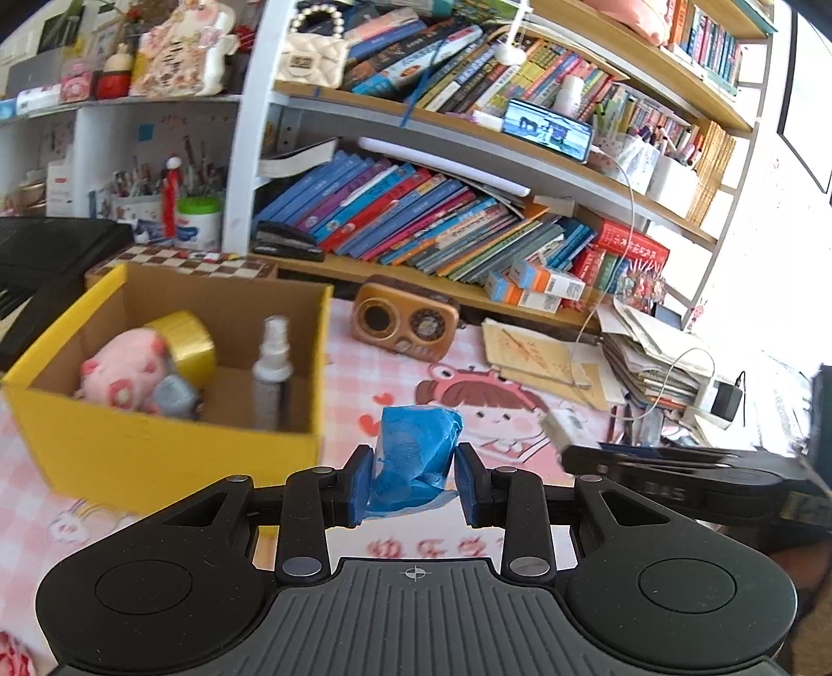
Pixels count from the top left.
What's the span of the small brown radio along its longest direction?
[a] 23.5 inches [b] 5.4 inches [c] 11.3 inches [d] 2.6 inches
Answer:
[b]
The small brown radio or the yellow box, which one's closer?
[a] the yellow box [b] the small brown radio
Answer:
[a]
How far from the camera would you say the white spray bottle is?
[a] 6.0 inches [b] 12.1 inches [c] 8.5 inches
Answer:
[b]
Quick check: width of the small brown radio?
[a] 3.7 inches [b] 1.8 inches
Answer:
[a]
